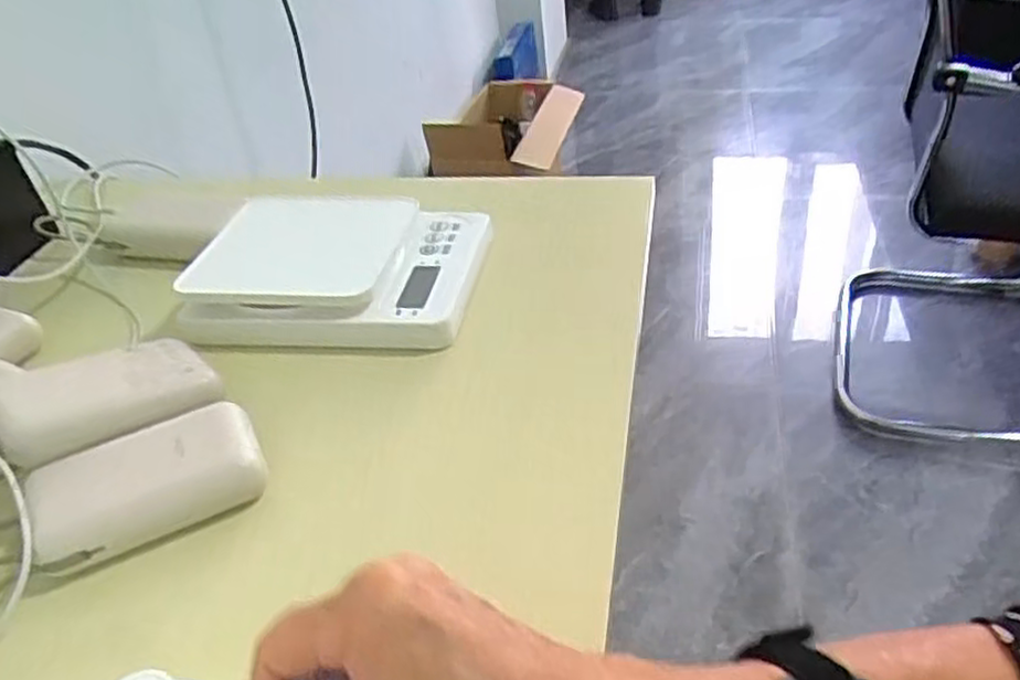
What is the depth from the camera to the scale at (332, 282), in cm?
51.9
